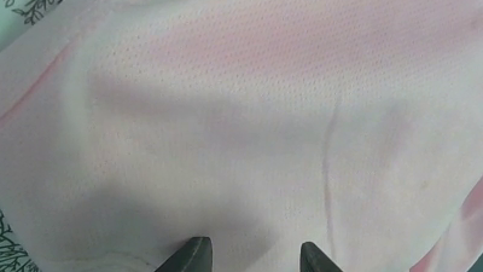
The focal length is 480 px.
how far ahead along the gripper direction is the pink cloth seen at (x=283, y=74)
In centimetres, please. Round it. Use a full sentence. Only counting the approach direction, the pink cloth seen at (x=283, y=74) is forward of the fingertip plane by 3 centimetres.
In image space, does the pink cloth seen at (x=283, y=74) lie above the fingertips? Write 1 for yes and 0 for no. 1.
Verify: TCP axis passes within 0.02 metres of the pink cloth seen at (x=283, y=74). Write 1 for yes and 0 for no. 0
